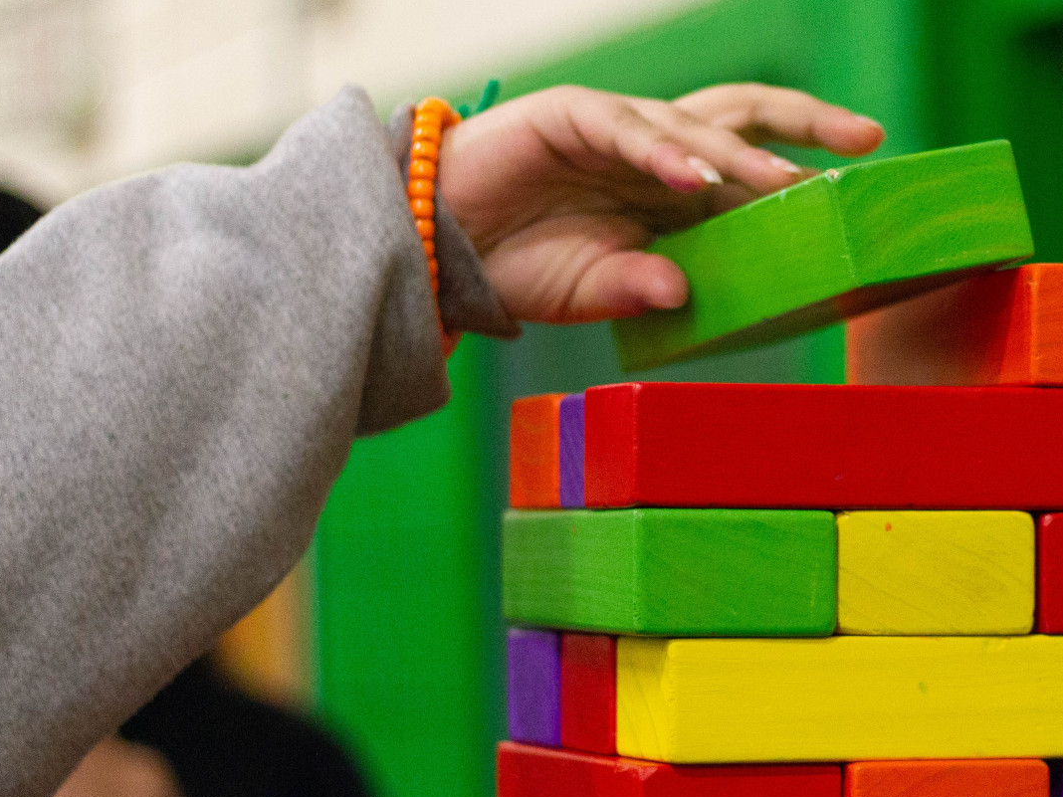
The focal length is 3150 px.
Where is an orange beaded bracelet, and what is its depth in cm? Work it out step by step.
Position in the image: (425, 173)
Edges: (429, 98), (435, 295)
Apparent size = sqrt((435 - 429)^2 + (295 - 98)^2) = 197 px
True size ≈ 6.2 cm
Depth = focal length * true size / apparent size = 3150 * 6.2 / 197 = 99.1 cm
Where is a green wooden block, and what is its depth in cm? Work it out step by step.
Position in the image: (833, 253)
Edges: (614, 328), (1016, 185)
Apparent size = sqrt((1016 - 614)^2 + (328 - 185)^2) = 427 px
True size ≈ 12.7 cm
Depth = focal length * true size / apparent size = 3150 * 12.7 / 427 = 93.7 cm
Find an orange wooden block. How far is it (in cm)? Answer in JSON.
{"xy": [1052, 330], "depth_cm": 93.4}
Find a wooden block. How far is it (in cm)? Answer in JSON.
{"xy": [901, 444], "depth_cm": 92.9}
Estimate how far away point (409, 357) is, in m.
0.967
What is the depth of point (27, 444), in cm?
90.2
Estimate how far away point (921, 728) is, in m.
0.924
